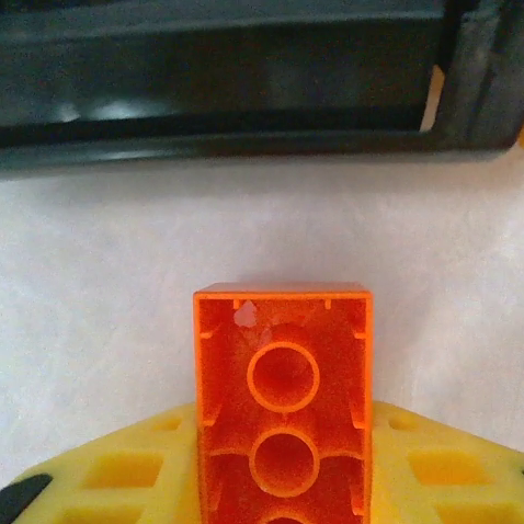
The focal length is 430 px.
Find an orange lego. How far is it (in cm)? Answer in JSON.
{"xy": [307, 476], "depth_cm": 7.7}
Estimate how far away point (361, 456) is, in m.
0.077
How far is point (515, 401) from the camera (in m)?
0.104
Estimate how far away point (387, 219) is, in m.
0.104
